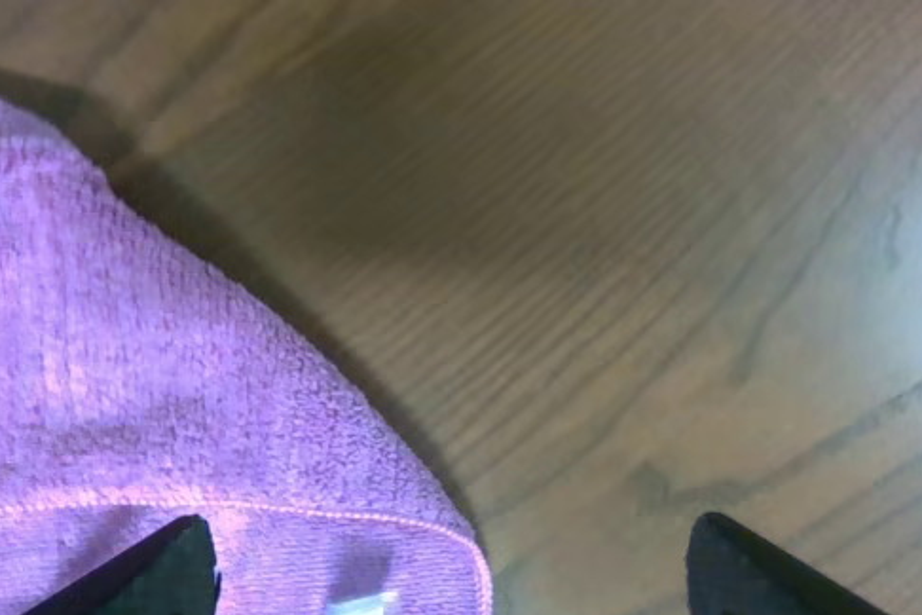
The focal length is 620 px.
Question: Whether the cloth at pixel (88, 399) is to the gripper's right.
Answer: Nope.

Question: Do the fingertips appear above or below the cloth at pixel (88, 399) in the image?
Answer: Below.

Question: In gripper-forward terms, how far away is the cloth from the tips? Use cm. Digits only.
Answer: 8.3

